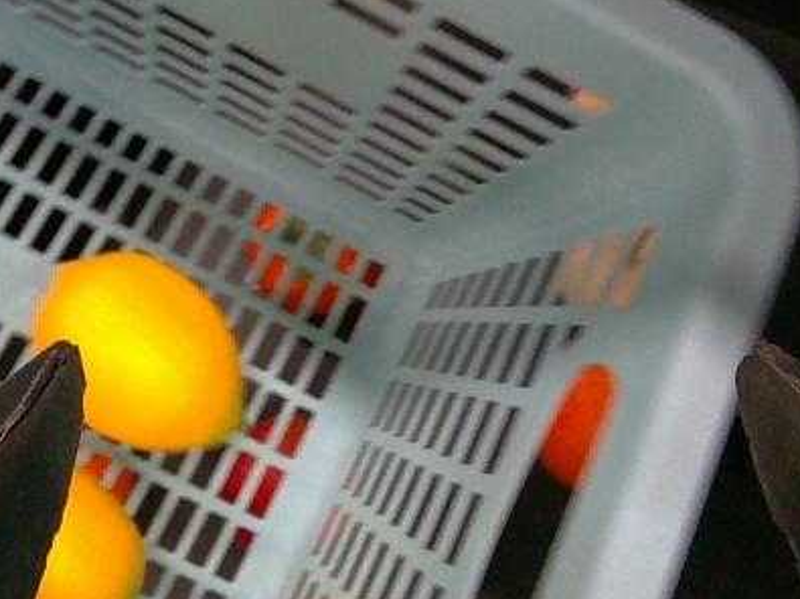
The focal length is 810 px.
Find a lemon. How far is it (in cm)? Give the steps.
Position in the image: (156, 340)
Endpoints: (77, 261), (209, 444)
Apparent size = √((209 - 77)² + (444 - 261)²) = 226 px
Actual size ≈ 9.1 cm
Depth = focal length × actual size / apparent size = 810 × 9.1 / 226 = 32.6 cm
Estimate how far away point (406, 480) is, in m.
0.292
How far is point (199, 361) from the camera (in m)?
0.313
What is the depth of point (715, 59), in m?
0.204
